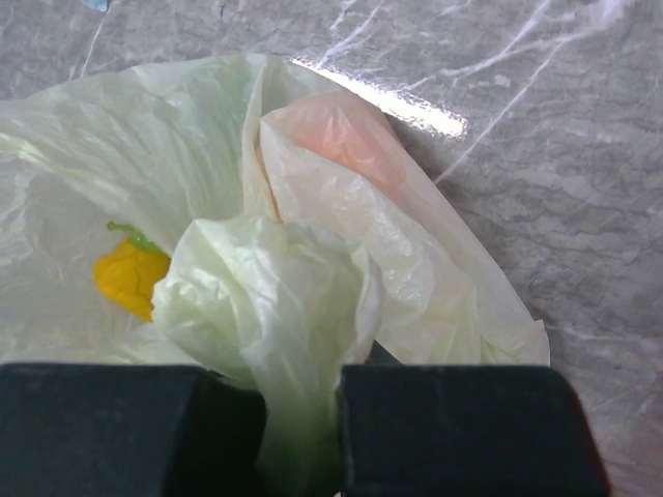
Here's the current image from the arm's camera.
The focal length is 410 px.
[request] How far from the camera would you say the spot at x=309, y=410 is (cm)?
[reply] 7.4 cm or so.
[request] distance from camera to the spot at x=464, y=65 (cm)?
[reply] Roughly 22.4 cm.
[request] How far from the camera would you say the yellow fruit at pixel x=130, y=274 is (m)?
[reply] 0.277 m or so.
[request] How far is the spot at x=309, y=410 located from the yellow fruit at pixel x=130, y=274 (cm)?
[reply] About 24.5 cm.
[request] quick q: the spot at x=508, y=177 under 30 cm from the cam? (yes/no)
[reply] yes
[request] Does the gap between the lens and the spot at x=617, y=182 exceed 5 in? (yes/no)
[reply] yes
